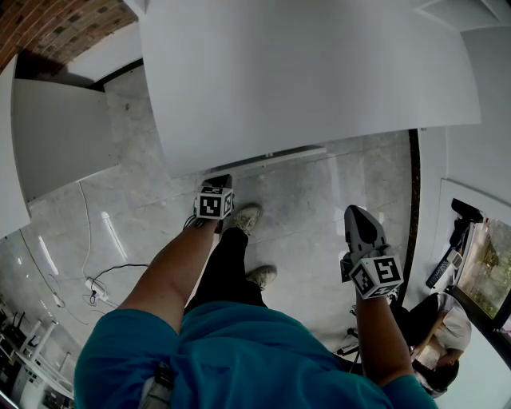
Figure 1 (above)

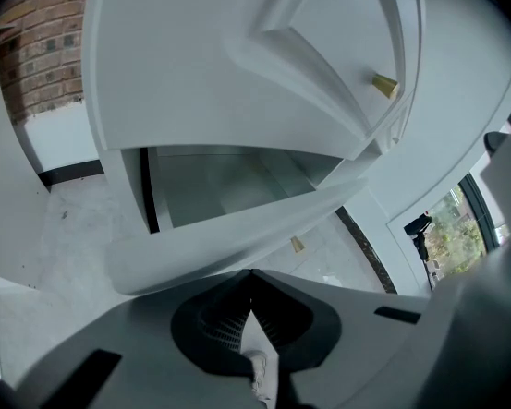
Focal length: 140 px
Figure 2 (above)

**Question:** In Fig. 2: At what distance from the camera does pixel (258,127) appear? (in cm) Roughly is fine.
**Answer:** 9 cm

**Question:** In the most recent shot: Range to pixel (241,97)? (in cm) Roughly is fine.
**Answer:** 6 cm

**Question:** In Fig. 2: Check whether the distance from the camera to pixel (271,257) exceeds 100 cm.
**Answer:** no

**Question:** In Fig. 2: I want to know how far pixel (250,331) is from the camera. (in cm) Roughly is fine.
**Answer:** 50 cm

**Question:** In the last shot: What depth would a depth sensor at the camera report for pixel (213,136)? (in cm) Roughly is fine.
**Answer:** 8 cm

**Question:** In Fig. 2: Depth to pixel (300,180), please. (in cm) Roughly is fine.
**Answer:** 37 cm

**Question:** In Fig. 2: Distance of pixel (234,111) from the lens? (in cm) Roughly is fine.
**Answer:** 7 cm

